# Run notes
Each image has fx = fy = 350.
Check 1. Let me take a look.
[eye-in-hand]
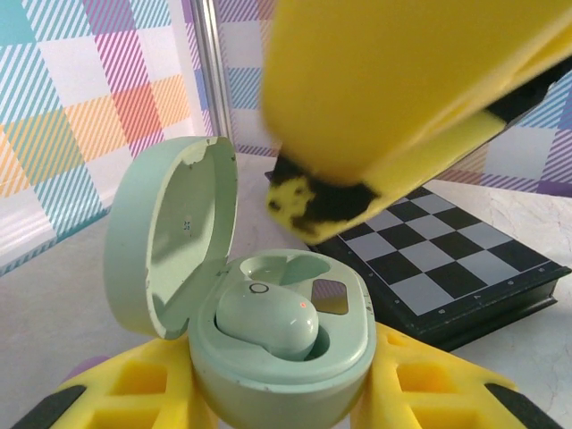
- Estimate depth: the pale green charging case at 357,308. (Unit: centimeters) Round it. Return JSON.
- {"result_cm": 8}
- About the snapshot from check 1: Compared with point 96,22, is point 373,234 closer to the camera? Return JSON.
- {"result": true}
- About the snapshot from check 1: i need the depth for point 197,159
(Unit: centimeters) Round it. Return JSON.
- {"result_cm": 8}
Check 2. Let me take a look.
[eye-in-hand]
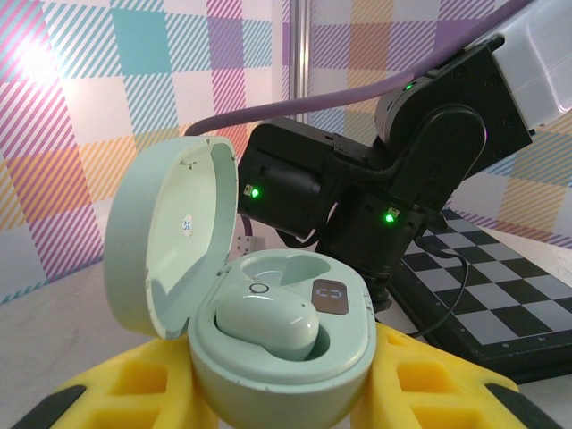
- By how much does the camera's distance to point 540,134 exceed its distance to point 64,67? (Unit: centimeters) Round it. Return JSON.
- {"result_cm": 14}
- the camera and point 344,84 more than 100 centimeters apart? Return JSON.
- {"result": false}
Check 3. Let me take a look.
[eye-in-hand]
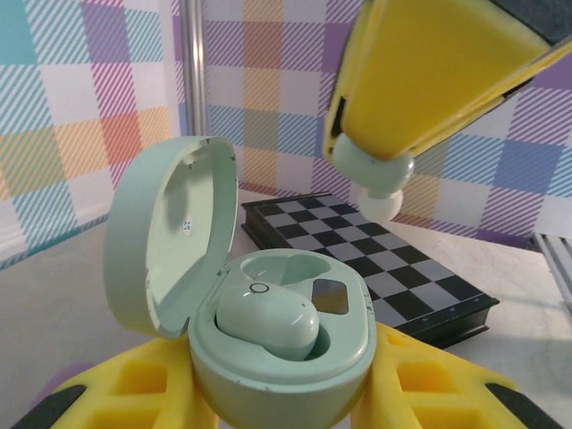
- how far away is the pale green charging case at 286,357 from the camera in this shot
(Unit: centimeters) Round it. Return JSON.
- {"result_cm": 6}
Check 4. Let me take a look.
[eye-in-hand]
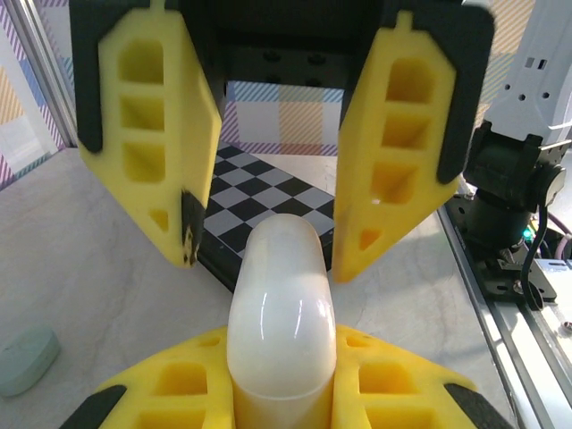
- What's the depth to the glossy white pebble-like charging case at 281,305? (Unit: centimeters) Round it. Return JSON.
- {"result_cm": 6}
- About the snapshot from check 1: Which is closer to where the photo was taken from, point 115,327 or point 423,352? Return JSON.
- {"result": "point 423,352"}
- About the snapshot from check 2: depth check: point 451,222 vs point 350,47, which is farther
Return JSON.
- {"result": "point 350,47"}
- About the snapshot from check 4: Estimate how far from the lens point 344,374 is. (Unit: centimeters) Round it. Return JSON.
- {"result_cm": 6}
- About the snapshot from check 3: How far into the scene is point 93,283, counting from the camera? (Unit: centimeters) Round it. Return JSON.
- {"result_cm": 46}
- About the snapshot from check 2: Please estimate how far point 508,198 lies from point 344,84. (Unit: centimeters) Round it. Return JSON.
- {"result_cm": 41}
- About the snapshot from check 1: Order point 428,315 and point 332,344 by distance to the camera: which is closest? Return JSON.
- {"result": "point 332,344"}
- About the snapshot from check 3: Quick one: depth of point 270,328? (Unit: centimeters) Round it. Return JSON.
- {"result_cm": 6}
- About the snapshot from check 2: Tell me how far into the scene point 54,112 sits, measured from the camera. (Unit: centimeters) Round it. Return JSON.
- {"result_cm": 46}
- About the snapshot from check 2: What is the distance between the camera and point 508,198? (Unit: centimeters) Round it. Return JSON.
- {"result_cm": 66}
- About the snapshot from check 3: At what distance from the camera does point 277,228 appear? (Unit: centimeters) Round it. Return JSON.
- {"result_cm": 53}
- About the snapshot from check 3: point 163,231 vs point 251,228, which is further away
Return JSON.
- {"result": "point 251,228"}
